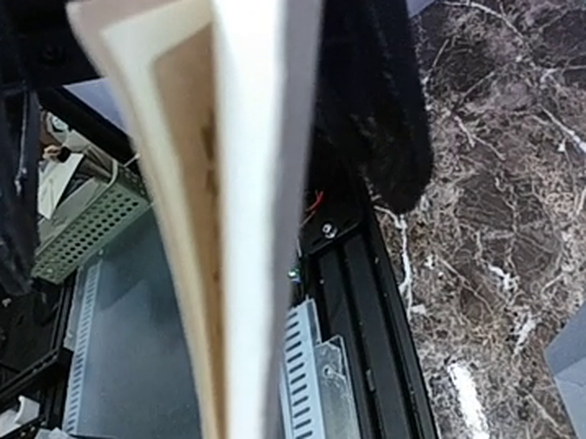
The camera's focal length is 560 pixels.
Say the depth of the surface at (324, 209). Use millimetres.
Its depth is about 554 mm.

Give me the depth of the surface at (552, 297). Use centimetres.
Estimated at 35.5 cm.

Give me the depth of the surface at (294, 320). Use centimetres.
Depth: 50.6 cm.

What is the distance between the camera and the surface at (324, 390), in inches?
17.3 in.

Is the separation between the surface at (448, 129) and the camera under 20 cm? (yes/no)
no

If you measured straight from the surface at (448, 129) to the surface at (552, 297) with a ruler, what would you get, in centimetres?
About 20.8 cm apart.

